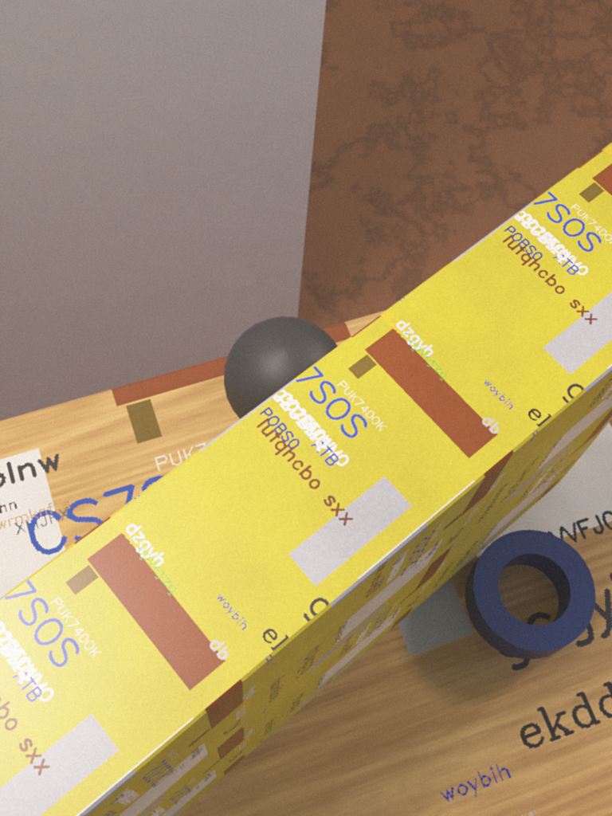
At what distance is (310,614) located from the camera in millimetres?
251

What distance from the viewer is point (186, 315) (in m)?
1.119

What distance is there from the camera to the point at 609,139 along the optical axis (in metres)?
1.455

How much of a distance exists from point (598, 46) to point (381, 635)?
52.30 inches

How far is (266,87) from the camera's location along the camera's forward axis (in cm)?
83.0

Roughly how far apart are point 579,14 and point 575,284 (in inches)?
55.88

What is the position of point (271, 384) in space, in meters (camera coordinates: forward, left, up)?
(0.441, 0.015, 0.010)

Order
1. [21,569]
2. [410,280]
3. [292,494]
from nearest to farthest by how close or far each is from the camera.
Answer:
[292,494] < [21,569] < [410,280]

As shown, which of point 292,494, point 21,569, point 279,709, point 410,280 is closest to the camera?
point 292,494

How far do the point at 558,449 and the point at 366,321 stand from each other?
183 millimetres

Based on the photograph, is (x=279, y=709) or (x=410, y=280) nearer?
(x=279, y=709)

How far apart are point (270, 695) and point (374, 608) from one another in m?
0.045

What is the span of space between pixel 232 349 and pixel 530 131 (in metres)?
1.117

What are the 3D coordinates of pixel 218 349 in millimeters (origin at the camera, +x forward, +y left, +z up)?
(1219, 105, 71)

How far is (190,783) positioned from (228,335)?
0.877 meters

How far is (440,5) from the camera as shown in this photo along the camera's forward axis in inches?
60.73

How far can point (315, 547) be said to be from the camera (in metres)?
0.258

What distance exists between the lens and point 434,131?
1444 mm

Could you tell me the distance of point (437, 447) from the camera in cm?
27.1

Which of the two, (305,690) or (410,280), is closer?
(305,690)

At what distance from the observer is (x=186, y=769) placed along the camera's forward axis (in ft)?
0.996

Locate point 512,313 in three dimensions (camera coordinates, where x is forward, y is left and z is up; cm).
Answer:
(28.9, -5.9, 2.7)
